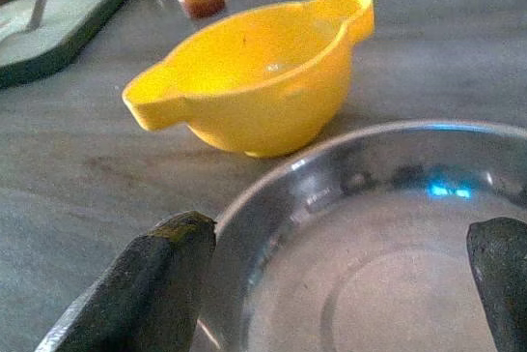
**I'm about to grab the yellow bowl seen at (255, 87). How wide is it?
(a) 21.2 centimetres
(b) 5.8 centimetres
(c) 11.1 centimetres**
c

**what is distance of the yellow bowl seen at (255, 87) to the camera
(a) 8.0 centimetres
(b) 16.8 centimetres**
b

